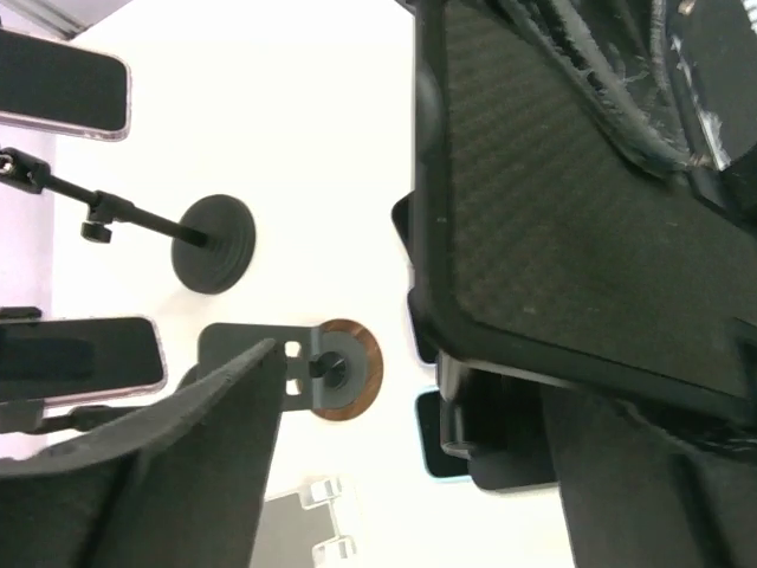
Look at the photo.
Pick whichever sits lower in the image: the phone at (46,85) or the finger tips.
the finger tips
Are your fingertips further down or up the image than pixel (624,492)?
up
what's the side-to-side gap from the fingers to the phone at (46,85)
left by 24.2 centimetres
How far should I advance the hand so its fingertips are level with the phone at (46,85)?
23.6 centimetres
